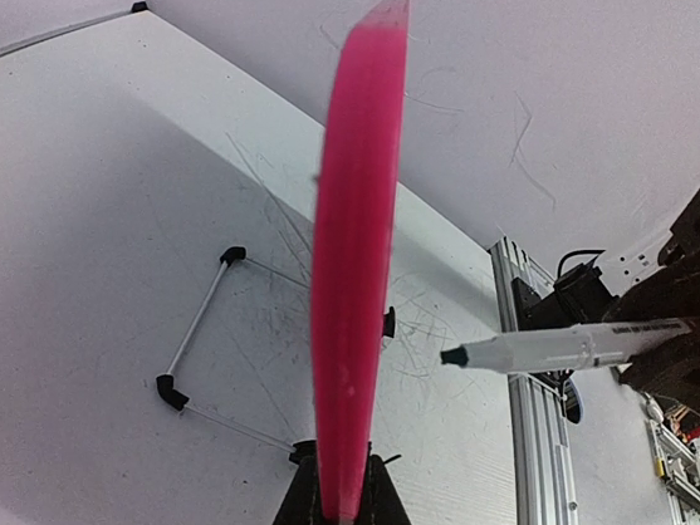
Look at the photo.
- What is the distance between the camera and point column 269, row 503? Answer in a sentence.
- That's 24.6 cm.
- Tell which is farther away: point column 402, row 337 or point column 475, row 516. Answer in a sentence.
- Point column 402, row 337, it's more distant.
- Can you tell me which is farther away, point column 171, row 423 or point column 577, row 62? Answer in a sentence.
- My answer is point column 577, row 62.
